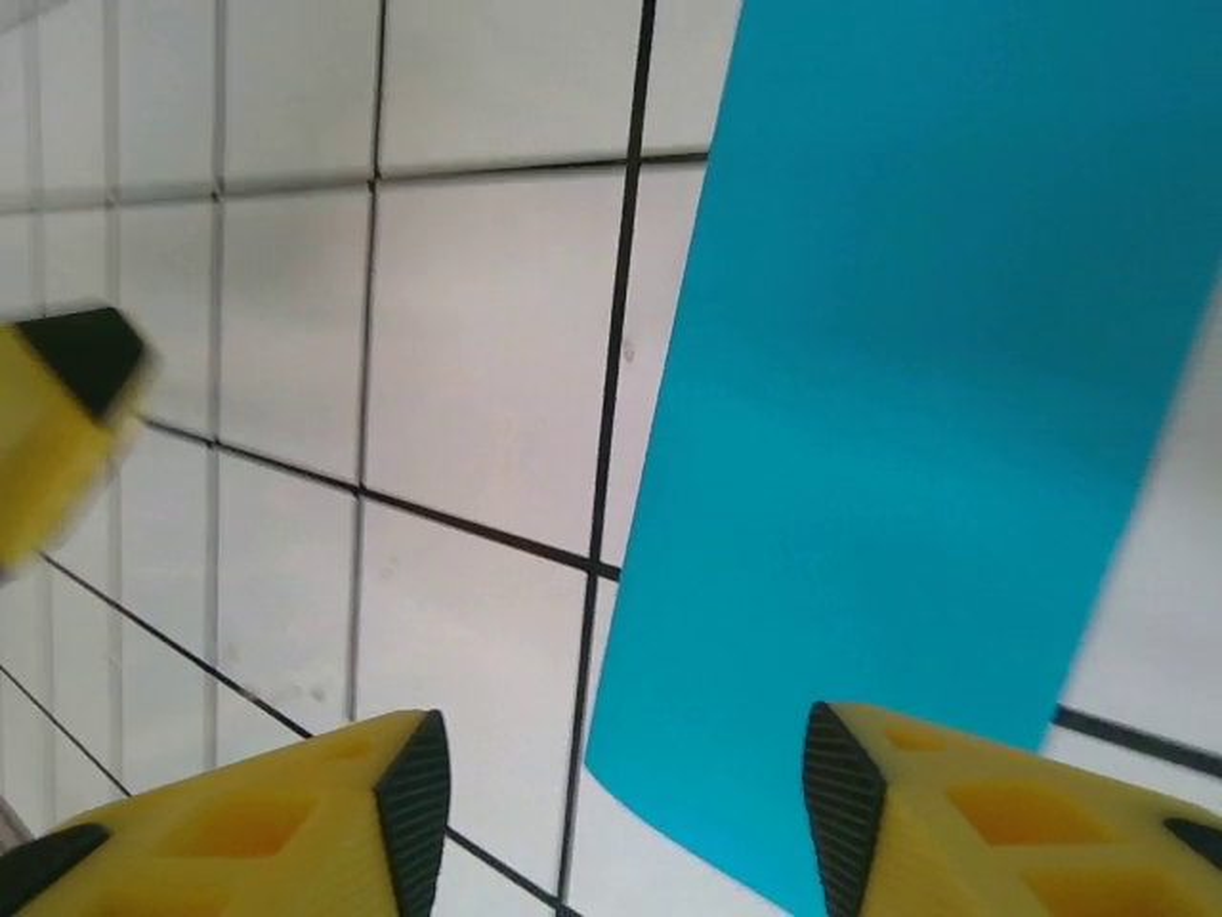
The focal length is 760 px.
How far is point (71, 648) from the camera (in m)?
0.428
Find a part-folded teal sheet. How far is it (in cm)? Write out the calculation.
Location: (951, 266)
Edge pixels: (663, 384), (1138, 487)
Size in pixels = √((1138 − 663)² + (487 − 384)²) = 486 px
Physical size ≈ 9.5 cm
Distance = focal length × physical size / size in pixels = 760 × 9.5 / 486 = 14.9 cm
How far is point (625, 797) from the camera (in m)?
0.196
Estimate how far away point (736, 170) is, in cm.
16.4
